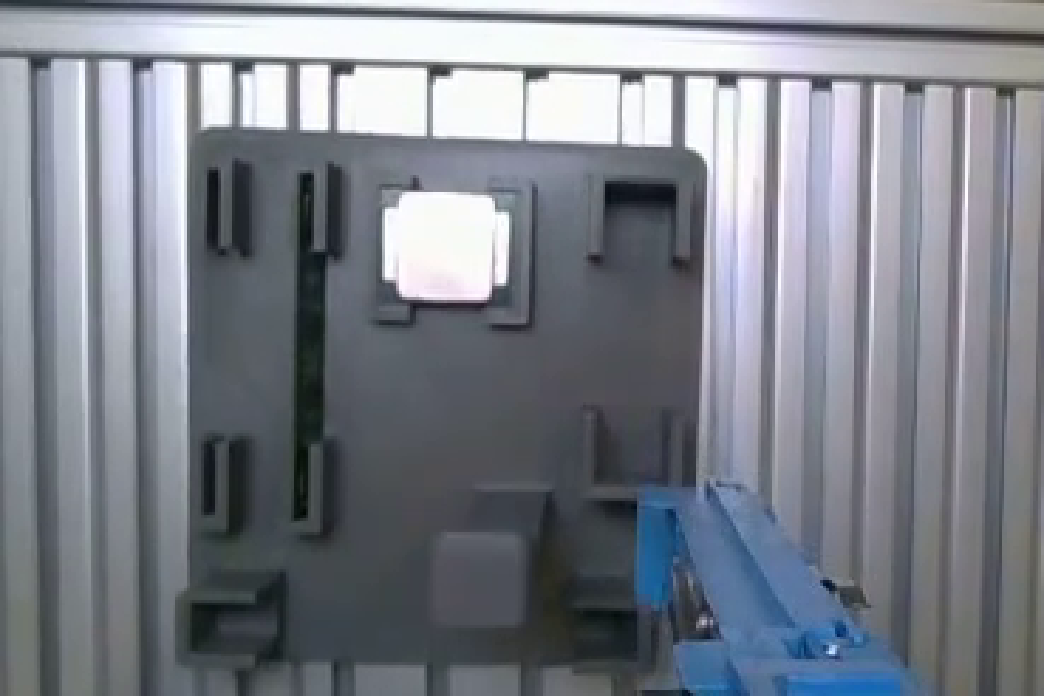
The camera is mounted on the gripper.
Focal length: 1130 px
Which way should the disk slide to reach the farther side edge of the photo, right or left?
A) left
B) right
A)
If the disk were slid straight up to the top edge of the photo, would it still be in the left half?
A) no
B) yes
A)
